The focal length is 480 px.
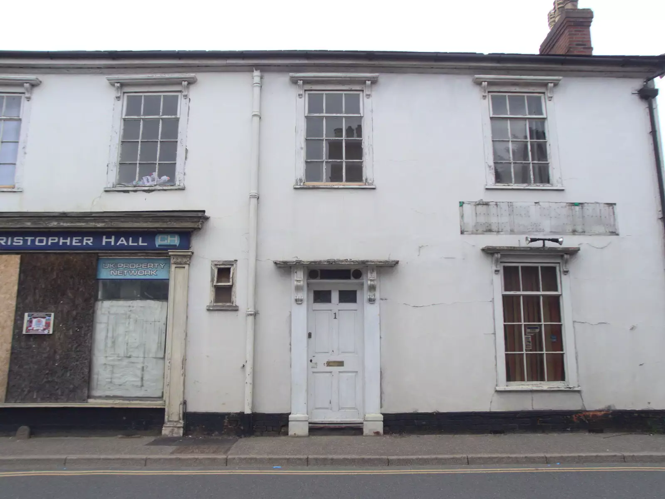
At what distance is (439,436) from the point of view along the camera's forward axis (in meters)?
7.60

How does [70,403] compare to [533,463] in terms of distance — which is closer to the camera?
[533,463]

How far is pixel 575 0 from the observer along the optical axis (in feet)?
31.2

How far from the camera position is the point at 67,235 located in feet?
26.6

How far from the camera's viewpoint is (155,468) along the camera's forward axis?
631cm

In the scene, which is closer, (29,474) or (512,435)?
(29,474)

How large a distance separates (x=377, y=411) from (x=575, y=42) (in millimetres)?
7845

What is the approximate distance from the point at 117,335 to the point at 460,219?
619 centimetres

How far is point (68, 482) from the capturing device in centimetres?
574

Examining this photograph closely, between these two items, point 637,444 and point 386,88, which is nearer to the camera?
point 637,444

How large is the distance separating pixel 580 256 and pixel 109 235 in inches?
318

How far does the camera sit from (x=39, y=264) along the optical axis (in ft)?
26.8

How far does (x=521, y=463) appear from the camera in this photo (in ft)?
21.3

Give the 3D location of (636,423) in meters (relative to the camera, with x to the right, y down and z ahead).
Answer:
(5.01, 2.86, 7.85)

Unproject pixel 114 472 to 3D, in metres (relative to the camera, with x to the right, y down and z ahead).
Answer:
(-2.81, 2.87, 6.14)

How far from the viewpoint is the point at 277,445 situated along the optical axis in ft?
23.3

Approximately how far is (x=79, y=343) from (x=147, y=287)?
1400 millimetres

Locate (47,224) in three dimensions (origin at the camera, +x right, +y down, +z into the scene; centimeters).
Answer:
(-479, -42, 803)

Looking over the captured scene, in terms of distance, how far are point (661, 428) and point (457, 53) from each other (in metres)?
7.17

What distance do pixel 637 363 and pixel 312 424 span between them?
5.53 m

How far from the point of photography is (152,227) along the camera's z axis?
800 centimetres
